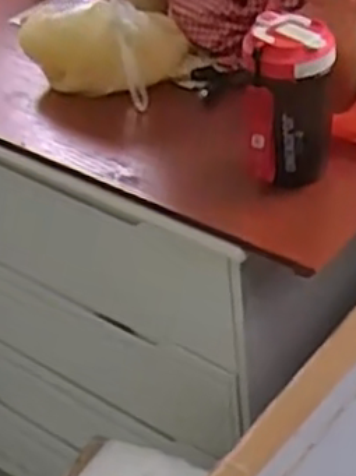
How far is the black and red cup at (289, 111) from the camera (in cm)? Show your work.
Endpoints: (293, 12), (280, 187)
Physical span ≈ 16.9 cm
Span in the image = sqrt((293 - 280)^2 + (187 - 12)^2) = 175 px
Focal length ≈ 900 px
Depth = focal length * physical span / span in the image = 900 * 16.9 / 175 = 86.9 cm
